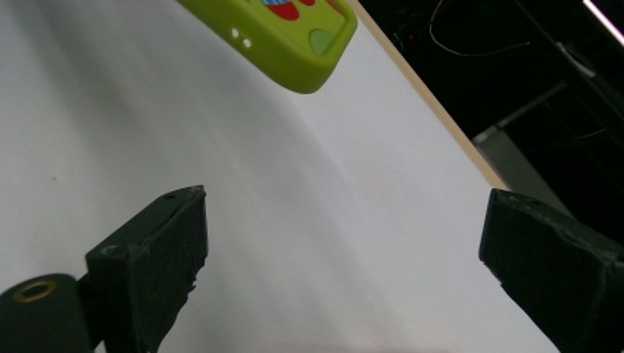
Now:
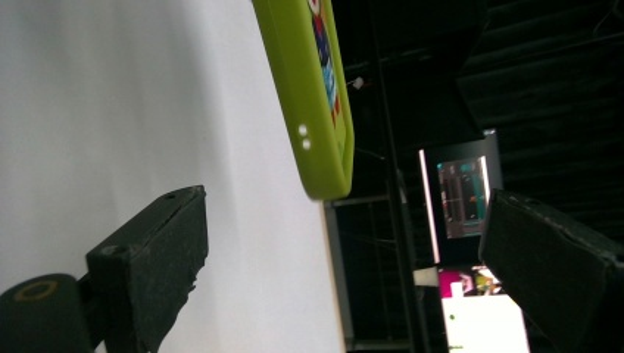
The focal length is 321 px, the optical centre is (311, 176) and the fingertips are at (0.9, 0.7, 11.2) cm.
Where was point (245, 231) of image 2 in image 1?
[360, 185]
